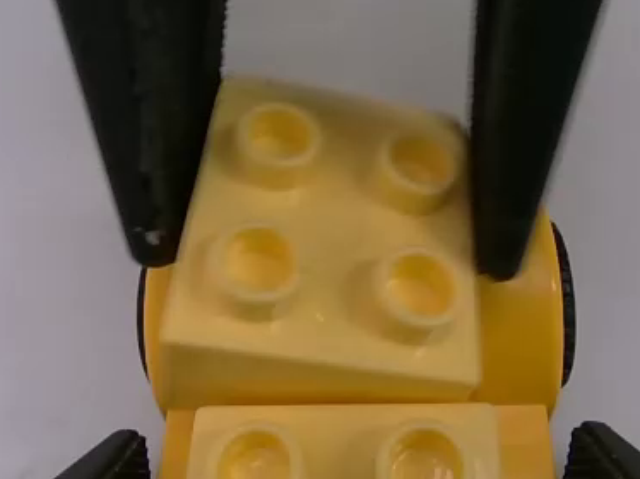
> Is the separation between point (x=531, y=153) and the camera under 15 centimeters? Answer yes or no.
Yes
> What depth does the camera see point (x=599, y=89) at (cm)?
14.2 centimeters
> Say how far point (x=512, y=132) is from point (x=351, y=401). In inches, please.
1.3 inches
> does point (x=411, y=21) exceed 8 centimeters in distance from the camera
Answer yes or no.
Yes
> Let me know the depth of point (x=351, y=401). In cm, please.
7.0 centimeters
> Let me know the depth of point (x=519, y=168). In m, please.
0.067 meters
